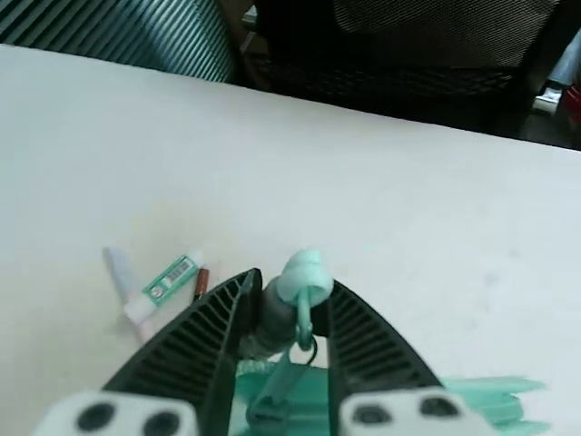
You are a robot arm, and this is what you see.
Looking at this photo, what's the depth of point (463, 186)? It's about 35.6 cm away.
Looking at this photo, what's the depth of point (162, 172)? It's about 37.3 cm away.
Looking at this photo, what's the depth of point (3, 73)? It's about 42.0 cm away.
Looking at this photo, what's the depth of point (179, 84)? It's about 40.4 cm away.
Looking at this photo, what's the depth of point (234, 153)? It's about 37.7 cm away.
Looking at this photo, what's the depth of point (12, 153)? It's about 38.7 cm away.
